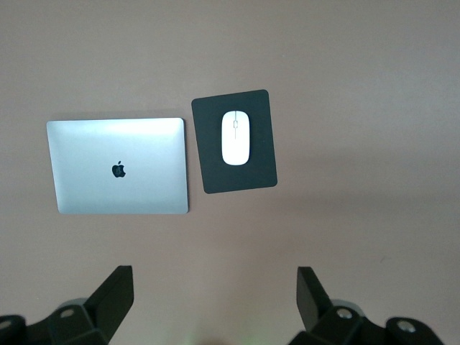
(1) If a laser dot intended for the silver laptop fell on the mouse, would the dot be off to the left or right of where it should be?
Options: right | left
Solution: right
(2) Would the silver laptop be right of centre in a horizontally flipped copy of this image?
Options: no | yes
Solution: yes
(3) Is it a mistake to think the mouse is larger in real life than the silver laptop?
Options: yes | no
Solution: yes
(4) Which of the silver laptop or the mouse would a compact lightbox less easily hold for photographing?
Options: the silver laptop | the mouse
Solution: the silver laptop
